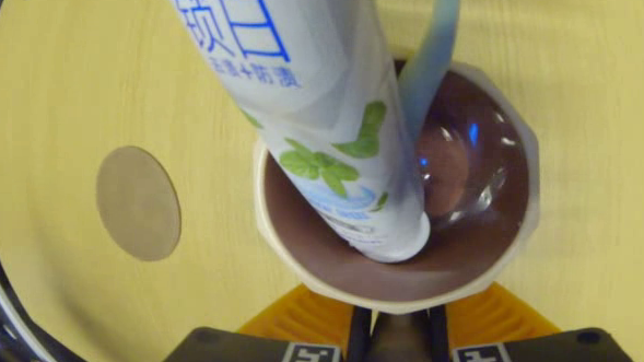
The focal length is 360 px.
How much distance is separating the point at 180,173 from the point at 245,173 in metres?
0.052

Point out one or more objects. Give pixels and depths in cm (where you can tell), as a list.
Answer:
- cream cup (397, 289)
- round brown coaster (137, 203): 24.9 cm

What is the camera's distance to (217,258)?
23.6 centimetres

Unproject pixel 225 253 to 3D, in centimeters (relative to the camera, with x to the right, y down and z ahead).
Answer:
(-6.6, 5.6, 23.3)

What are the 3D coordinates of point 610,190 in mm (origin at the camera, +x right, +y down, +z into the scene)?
(175, 14, 170)

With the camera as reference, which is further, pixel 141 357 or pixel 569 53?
pixel 141 357

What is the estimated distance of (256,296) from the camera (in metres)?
0.230

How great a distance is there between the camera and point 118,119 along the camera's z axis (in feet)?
0.827

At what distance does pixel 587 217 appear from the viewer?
176 mm

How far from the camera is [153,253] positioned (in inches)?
9.83

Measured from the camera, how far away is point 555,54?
17.1cm

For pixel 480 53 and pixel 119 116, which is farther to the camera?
pixel 119 116

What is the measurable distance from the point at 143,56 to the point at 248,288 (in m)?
0.208

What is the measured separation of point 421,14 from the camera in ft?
0.628

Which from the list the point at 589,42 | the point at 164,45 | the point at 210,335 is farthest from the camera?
the point at 164,45

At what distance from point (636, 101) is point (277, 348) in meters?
0.247

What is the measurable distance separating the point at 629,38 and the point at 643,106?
2.14 inches

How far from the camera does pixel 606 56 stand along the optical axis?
162 millimetres
